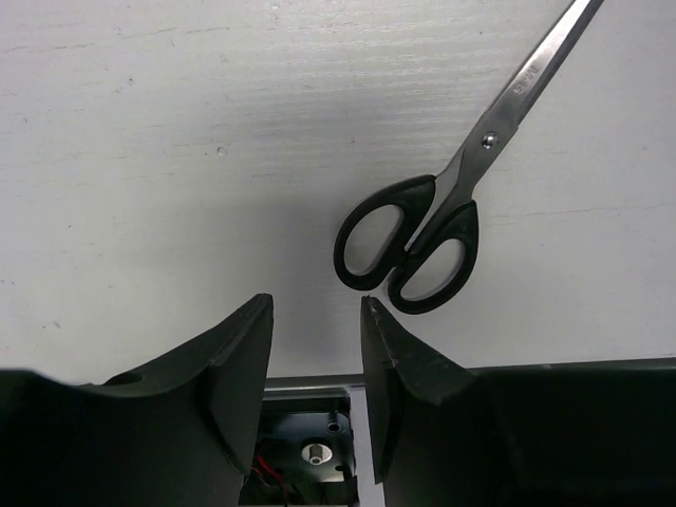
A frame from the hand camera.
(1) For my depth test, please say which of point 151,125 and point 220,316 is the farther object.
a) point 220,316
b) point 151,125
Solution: a)
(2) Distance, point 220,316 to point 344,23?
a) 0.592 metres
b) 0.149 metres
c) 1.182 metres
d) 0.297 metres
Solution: b)
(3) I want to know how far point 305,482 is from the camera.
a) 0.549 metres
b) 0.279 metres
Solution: b)
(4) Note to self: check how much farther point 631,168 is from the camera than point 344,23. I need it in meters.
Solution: 0.023 metres
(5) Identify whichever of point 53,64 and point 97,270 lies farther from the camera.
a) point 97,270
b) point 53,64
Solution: a)
